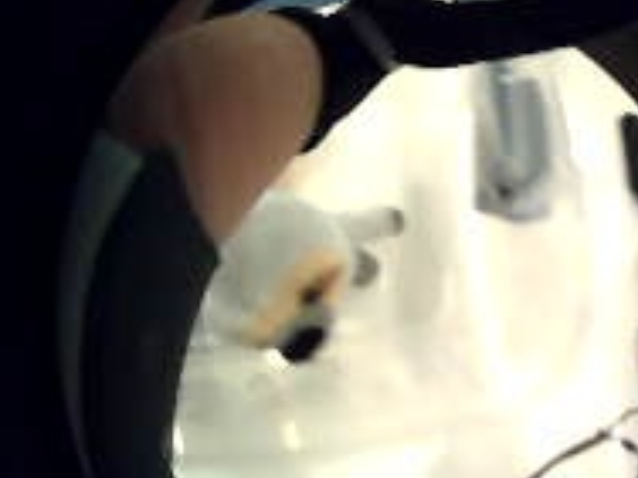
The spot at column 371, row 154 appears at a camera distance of 11 in.
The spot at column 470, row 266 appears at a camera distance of 9 in.
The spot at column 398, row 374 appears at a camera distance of 9 in.
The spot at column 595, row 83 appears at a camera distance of 9 in.
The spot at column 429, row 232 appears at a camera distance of 10 in.
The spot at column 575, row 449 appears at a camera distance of 6 in.
